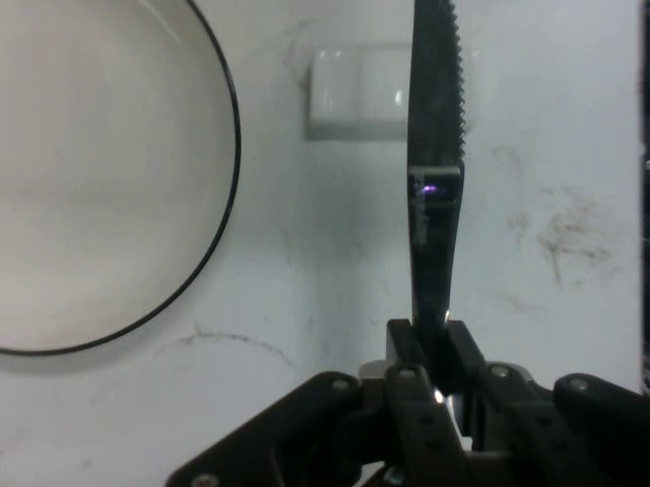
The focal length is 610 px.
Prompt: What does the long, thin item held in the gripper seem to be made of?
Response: Shiny metal

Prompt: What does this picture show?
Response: A black robotic gripper holds a serrated knife above a smudged white surface, with a pale, dark-rimmed round dish on the left and a small white block-like object behind the knife.

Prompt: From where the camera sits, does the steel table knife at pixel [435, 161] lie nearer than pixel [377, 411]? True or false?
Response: False.

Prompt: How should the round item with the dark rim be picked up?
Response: Grip it gently by its rim and keep it level, since it could be breakable.

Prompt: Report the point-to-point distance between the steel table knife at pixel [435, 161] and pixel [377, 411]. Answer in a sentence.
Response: The actual distance between the steel table knife at pixel [435, 161] and pixel [377, 411] is close to 6.7 cm.

